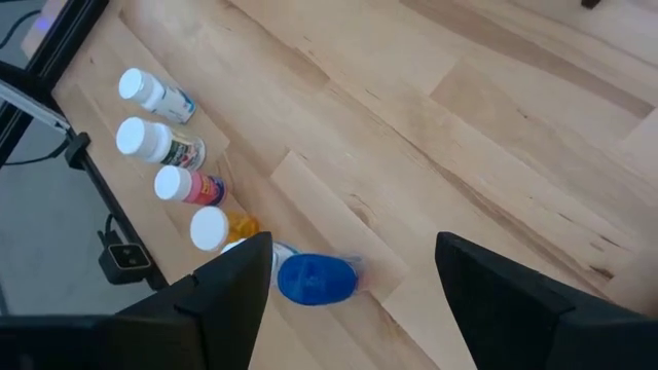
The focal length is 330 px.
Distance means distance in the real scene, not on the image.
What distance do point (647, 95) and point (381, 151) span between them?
0.728ft

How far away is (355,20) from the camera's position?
1.266 ft

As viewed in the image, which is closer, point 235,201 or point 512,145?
point 512,145

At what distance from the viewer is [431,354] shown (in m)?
0.30

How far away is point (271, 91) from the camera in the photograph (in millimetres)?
417

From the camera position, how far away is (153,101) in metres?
0.41

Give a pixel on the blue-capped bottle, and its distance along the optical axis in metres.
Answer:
(316,278), 0.263 metres

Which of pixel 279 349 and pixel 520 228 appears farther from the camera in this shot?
pixel 279 349

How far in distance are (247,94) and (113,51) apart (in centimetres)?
31.2

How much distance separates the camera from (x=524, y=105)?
0.995 feet

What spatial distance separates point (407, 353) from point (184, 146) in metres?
0.34

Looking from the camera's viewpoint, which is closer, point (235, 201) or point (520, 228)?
point (520, 228)

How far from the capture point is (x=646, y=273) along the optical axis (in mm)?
253

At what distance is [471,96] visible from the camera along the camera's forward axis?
1.058 ft

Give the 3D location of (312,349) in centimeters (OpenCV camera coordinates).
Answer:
(-1.6, 17.0, 34.6)

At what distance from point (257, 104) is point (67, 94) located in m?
0.43

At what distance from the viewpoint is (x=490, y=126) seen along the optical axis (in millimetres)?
311

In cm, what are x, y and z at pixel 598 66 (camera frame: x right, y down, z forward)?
(23.5, -10.4, 28.6)
